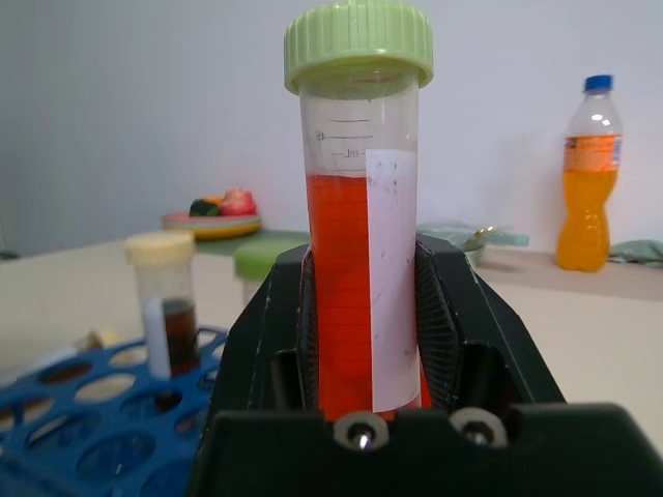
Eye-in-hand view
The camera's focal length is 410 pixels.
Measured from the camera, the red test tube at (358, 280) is 8.7 centimeters away.
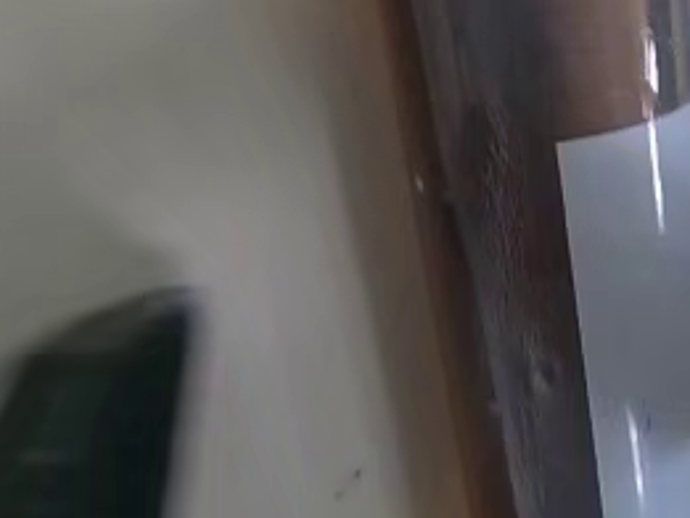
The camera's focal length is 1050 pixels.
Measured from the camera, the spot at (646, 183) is 9.1 centimeters away.
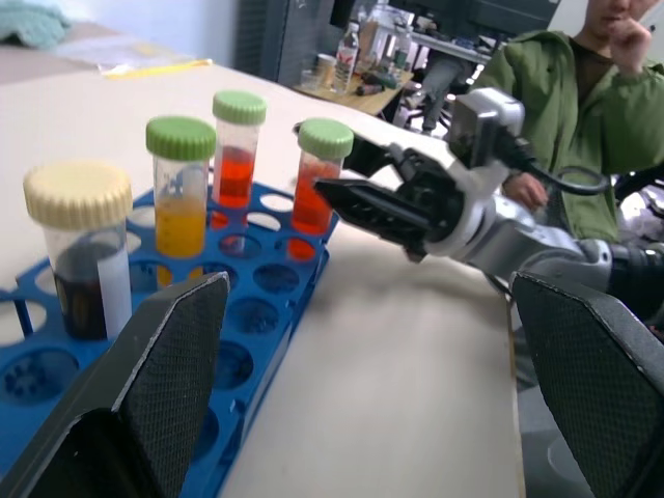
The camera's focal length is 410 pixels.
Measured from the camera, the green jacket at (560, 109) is 96.3 centimeters away.
